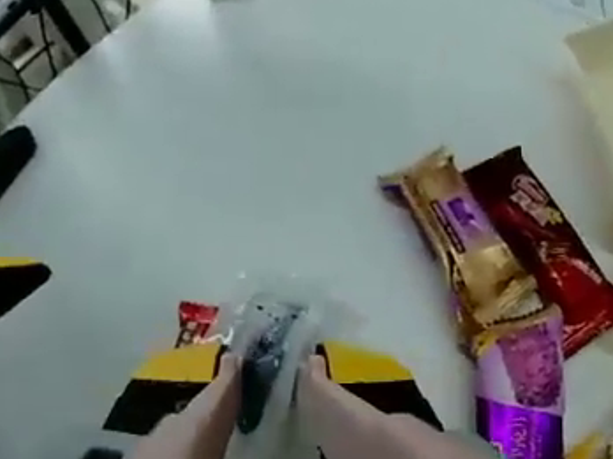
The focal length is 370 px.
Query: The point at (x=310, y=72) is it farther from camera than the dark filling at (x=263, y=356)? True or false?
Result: true
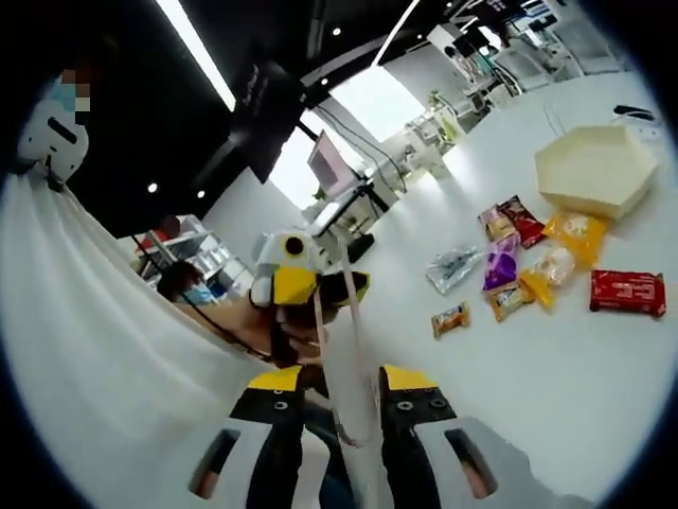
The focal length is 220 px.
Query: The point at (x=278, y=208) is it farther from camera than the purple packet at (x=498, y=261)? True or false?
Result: true
